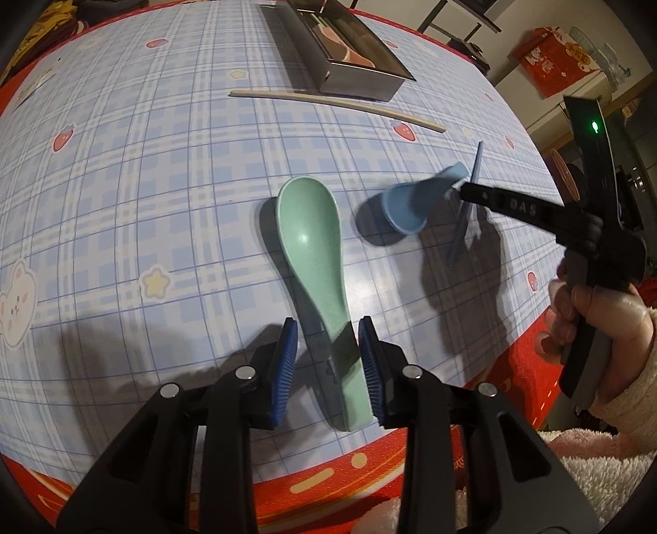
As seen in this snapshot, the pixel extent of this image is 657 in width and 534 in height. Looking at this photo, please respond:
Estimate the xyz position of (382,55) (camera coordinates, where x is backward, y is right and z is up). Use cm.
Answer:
(-20.7, 6.0, 23.2)

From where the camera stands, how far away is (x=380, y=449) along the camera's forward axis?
0.130 m

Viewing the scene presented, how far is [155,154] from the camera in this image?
0.130m

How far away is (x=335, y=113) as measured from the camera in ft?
0.629

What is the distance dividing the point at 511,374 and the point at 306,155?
10.82 inches

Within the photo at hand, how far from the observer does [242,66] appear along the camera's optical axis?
0.176m

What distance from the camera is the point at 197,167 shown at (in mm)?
139

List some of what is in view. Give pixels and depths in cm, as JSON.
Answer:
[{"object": "mint-green plastic spoon", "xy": [315, 255], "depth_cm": 13.4}]

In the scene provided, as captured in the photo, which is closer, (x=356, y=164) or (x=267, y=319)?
(x=267, y=319)

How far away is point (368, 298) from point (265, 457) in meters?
0.116

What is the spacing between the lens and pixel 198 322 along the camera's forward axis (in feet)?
0.388

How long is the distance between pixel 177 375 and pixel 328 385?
3.29 inches

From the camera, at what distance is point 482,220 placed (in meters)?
0.222

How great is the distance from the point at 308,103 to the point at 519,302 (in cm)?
28.8

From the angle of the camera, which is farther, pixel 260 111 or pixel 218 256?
pixel 260 111

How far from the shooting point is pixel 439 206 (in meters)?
0.202

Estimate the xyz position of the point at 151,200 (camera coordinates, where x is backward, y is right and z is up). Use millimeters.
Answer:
(-123, -108, 39)

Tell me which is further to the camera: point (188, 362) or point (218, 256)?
point (218, 256)
